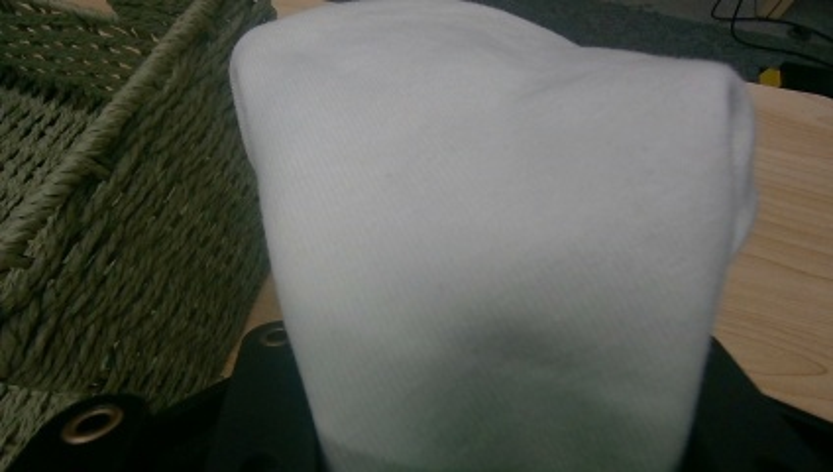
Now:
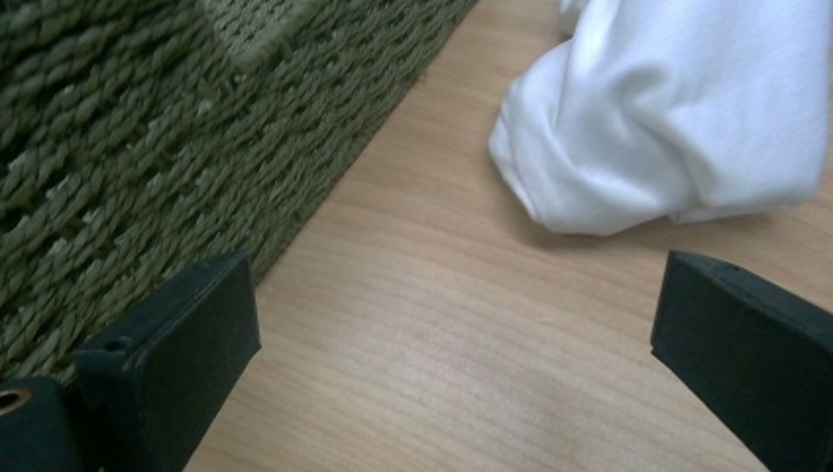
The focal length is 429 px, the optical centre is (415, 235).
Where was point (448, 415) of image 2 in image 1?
out of view
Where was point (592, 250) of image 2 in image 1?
out of view
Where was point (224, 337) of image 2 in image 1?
on the gripper
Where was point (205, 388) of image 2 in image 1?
on the gripper
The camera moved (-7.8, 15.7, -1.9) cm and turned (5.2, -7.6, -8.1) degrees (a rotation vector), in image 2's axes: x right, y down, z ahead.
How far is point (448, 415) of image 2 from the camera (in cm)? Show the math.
Match in image 1: out of view, so can't triangulate
Depth by eye ≈ 14.0 cm
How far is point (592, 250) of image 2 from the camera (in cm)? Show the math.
Match in image 1: out of view, so can't triangulate
Depth by eye ≈ 16.7 cm
